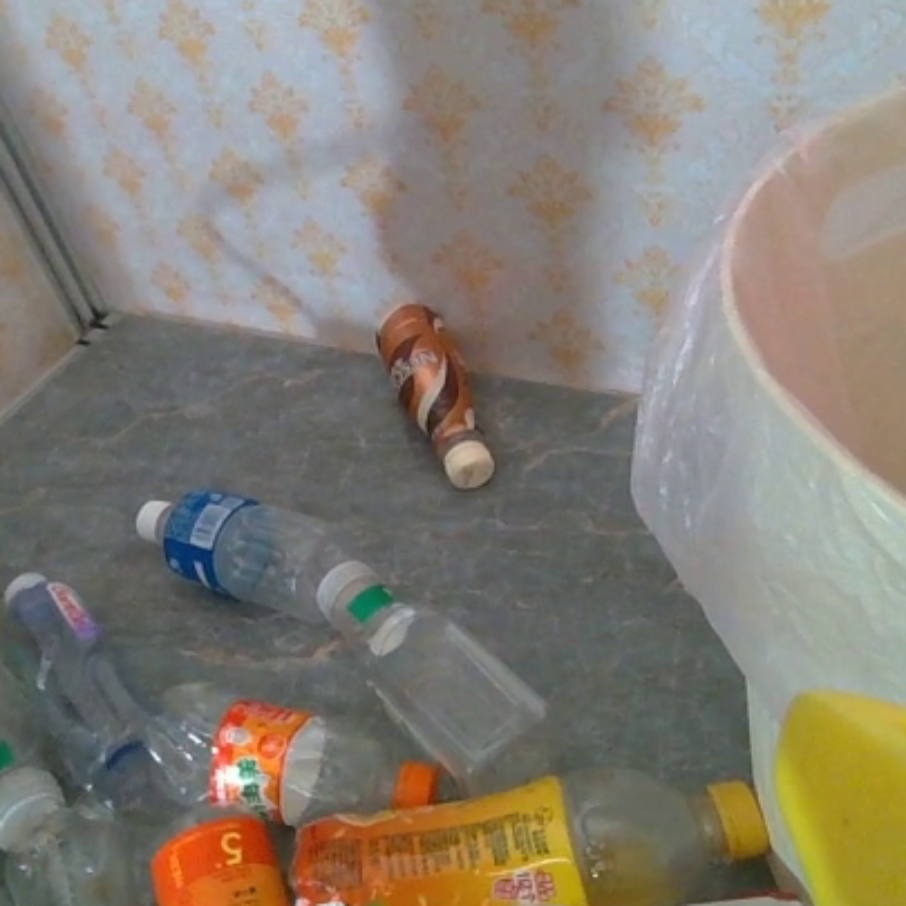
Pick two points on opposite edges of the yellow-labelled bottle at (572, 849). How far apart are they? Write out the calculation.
Actual size ≈ 20.3 cm
Endpoints: (296, 890), (763, 822)
Size in the image = √((763 − 296)² + (890 − 822)²) = 472 px
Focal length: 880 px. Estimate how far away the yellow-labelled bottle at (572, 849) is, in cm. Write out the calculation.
Distance from the camera = focal length × actual size / size in the image = 880 × 20.3 / 472 = 37.8 cm
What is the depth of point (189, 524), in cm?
57.5
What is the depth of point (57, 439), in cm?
80.1
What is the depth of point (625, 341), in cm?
62.9
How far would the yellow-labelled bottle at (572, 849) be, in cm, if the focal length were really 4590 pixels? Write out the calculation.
Distance from the camera = focal length × actual size / size in the image = 4590 × 20.3 / 472 = 197.4 cm
